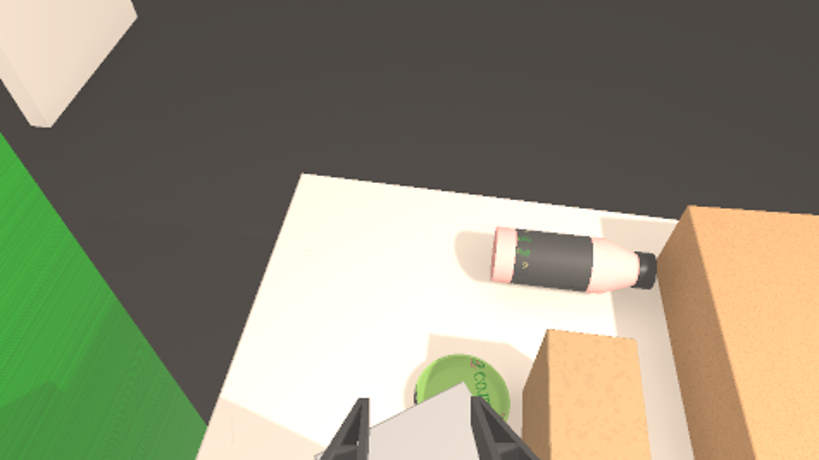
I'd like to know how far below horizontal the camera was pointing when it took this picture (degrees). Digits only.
52
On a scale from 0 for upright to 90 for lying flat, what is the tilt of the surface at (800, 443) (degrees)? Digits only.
90
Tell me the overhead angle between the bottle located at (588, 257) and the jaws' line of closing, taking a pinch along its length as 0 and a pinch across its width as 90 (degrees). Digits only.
9
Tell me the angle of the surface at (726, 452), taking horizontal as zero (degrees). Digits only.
90
